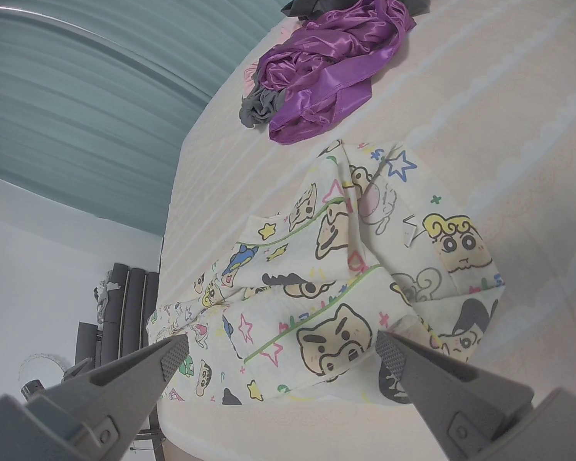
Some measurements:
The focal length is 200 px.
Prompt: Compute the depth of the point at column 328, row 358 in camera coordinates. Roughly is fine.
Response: 4 inches

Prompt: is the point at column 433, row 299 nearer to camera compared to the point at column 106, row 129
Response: Yes

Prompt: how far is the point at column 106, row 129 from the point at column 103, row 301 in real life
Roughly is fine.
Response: 58 inches

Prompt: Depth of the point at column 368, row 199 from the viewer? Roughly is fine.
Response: 6 inches

